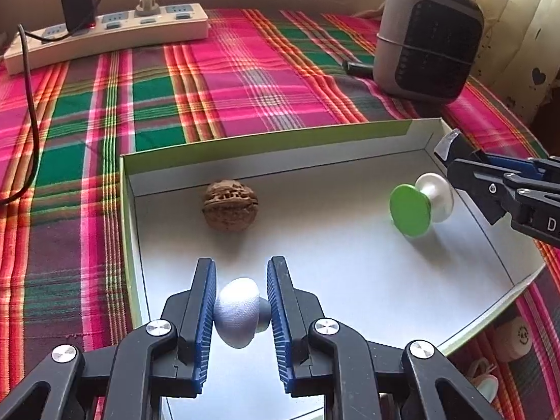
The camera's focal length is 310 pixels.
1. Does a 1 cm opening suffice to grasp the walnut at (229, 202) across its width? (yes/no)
No.
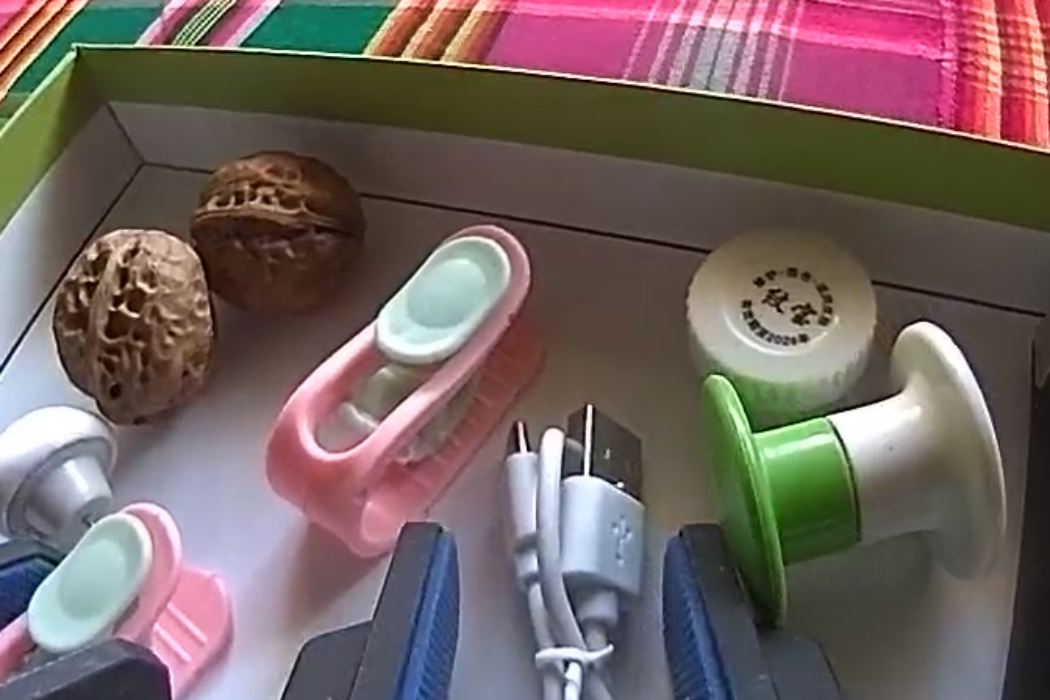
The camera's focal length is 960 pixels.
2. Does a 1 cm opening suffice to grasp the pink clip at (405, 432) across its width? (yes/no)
No.
